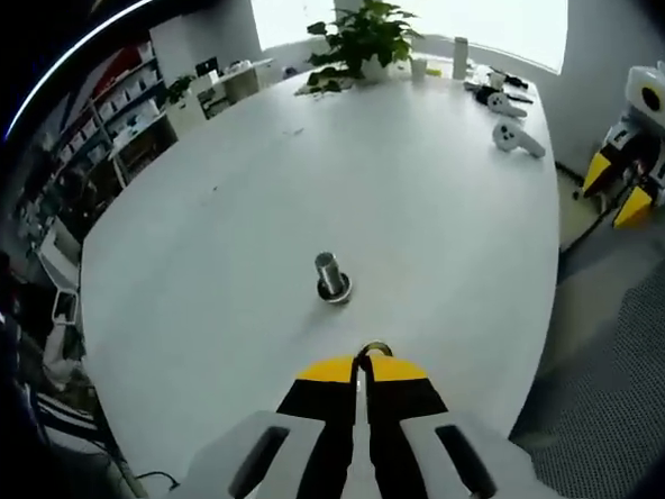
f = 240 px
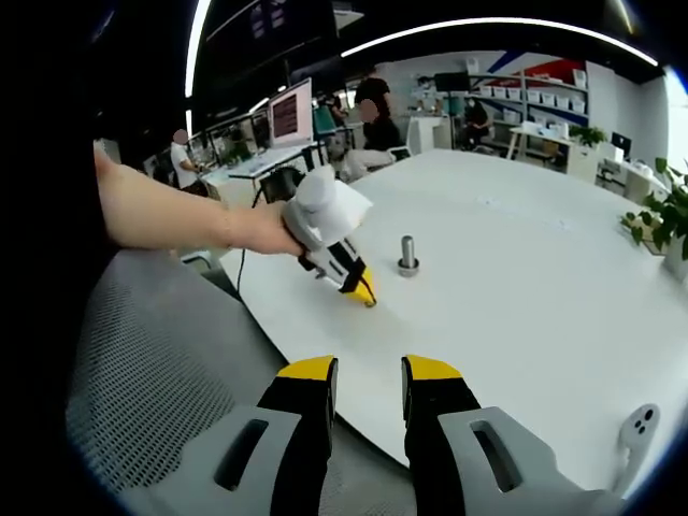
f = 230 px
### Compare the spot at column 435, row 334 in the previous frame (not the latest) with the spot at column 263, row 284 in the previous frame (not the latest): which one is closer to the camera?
That's the spot at column 435, row 334 in the previous frame (not the latest).

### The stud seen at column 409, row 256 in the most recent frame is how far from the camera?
It's roughly 0.358 m from the lens.

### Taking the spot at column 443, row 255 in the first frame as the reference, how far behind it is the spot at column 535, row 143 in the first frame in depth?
Just about 0.067 m.

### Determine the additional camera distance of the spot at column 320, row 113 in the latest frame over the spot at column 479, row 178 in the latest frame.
Depth difference is 1.014 m.

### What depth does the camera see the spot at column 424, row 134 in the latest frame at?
The camera is 3.376 m from the spot at column 424, row 134 in the latest frame.

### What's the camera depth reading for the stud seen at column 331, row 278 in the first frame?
About 0.220 m.

